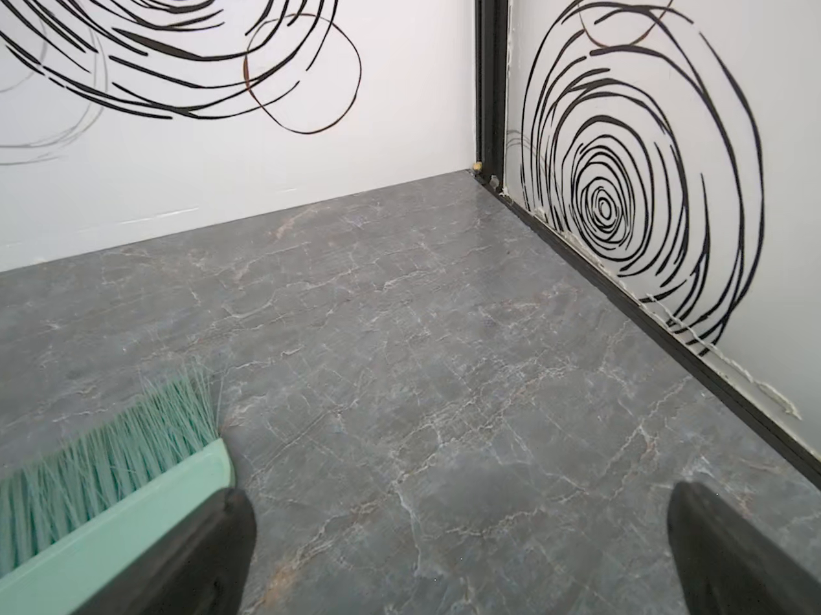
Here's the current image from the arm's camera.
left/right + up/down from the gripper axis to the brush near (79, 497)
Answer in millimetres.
left by 197 and down by 120
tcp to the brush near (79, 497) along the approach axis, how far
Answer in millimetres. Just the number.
91
